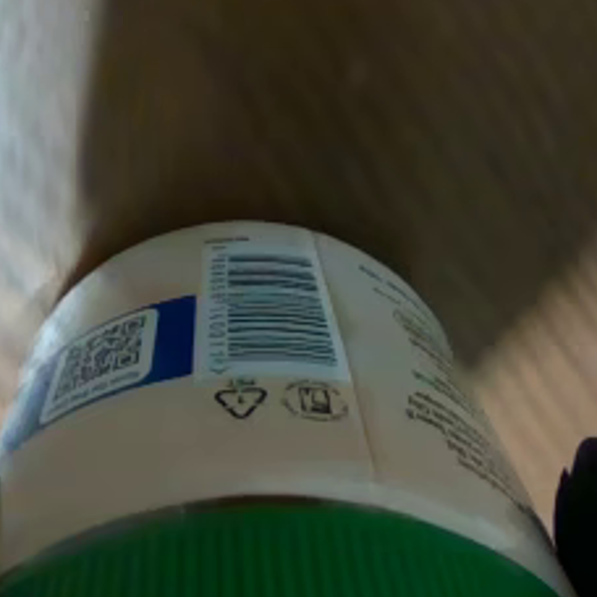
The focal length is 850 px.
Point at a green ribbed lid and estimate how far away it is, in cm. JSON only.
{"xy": [291, 582], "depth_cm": 5.9}
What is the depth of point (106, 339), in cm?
9.4
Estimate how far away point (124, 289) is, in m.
0.106
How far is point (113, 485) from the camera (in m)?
0.068
